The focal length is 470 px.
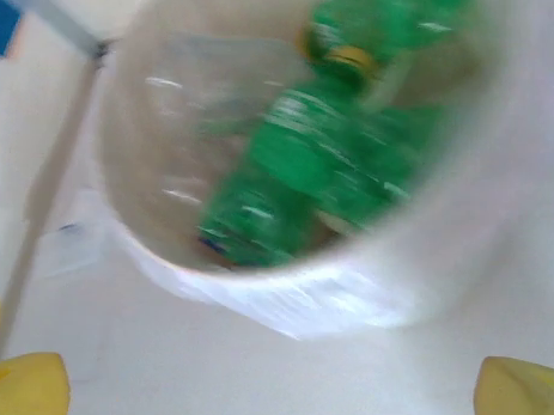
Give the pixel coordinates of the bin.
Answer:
(449,270)

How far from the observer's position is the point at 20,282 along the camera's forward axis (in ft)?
2.504

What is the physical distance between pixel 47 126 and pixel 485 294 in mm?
771

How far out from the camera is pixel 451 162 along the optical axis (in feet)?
0.619

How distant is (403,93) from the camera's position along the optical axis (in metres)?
0.325

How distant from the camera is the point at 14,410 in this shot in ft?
0.245

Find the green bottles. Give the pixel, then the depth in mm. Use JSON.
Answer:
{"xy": [347, 164], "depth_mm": 247}

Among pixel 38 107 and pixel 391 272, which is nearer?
pixel 391 272

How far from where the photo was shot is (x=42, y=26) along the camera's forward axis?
83.1 centimetres

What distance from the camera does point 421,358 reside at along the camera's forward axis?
0.448 m

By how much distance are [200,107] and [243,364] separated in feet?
1.037

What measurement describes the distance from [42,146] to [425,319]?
2.364ft

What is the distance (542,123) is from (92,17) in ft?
2.782

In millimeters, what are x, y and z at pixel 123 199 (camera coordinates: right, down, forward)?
(-95, -5, 288)

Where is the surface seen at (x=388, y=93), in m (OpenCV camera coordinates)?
(0.074, -0.075, 0.313)

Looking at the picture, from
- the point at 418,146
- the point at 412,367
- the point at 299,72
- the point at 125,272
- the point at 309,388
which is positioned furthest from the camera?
the point at 125,272

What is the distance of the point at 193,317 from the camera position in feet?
1.899

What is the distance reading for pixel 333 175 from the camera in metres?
0.249

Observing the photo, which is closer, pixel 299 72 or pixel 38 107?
pixel 299 72
